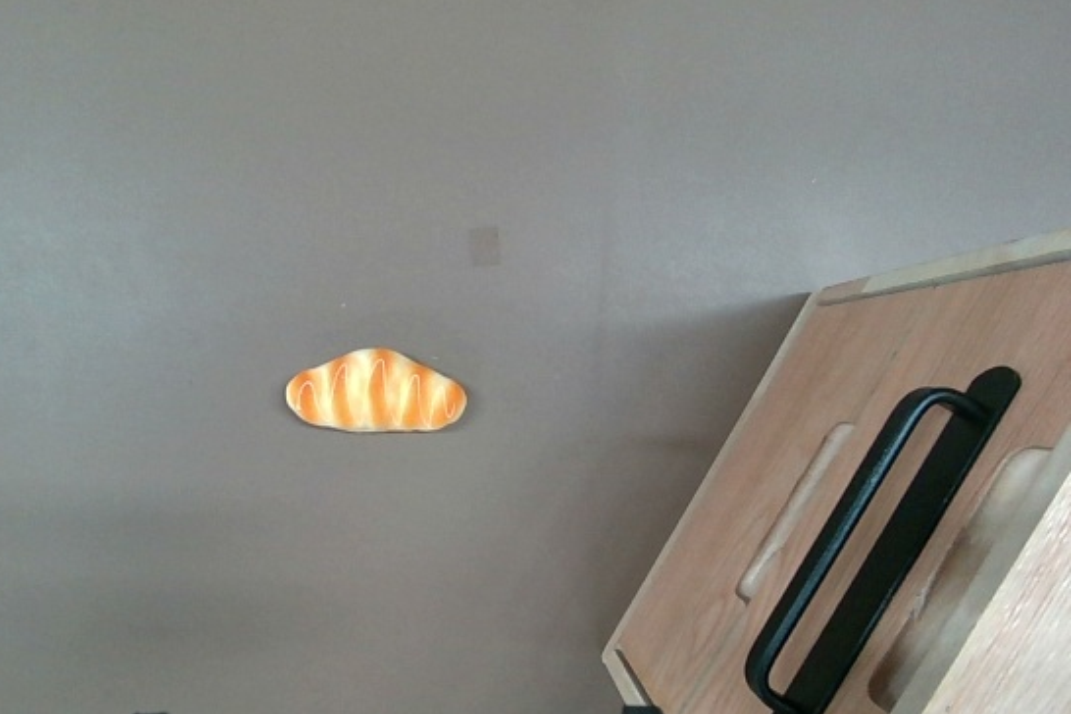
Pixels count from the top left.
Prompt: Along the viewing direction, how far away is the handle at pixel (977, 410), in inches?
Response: 13.4 in

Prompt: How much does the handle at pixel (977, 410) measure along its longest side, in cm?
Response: 16.8 cm

